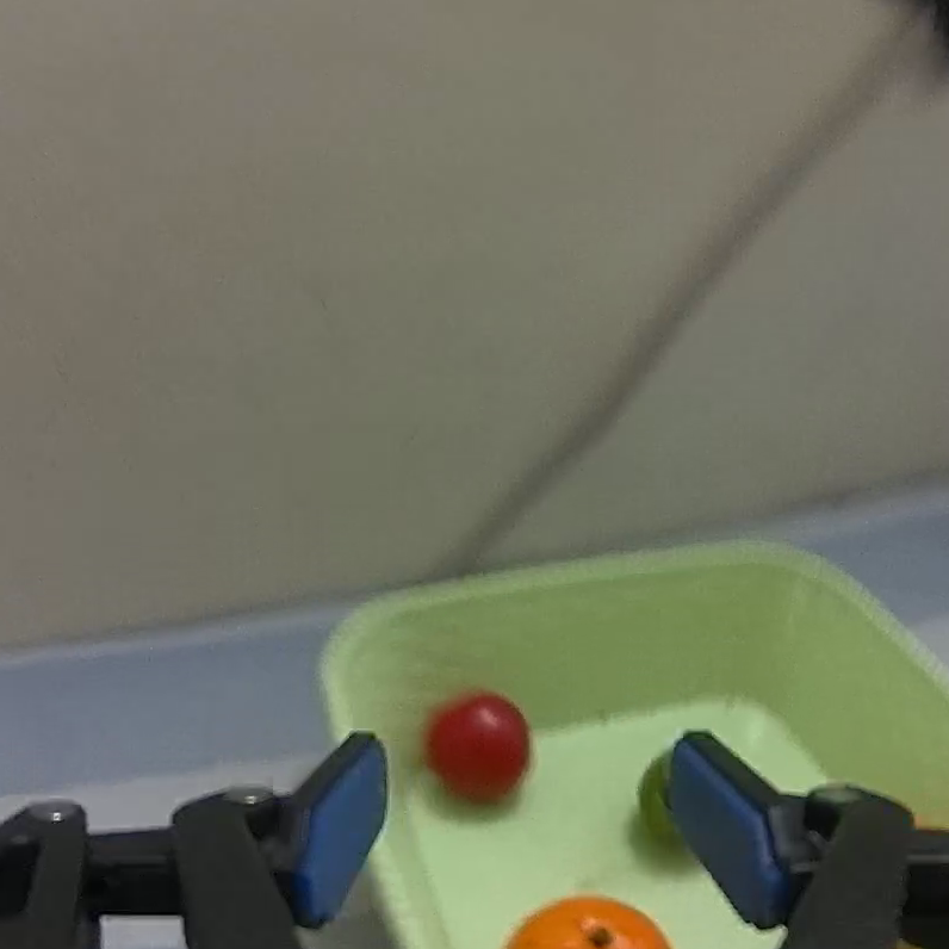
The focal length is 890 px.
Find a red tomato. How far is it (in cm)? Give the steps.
Pixel: (477, 736)
Edge pixels: (456, 700), (504, 794)
Apparent span = √((504 − 456)² + (794 − 700)²) = 106 px
Real span ≈ 3.1 cm
Distance = focal length × real span / apparent span = 890 × 3.1 / 106 = 26.0 cm
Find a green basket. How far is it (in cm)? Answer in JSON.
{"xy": [756, 644], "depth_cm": 30.1}
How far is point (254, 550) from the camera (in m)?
0.30
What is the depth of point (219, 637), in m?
0.30
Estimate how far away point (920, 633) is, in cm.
35.9
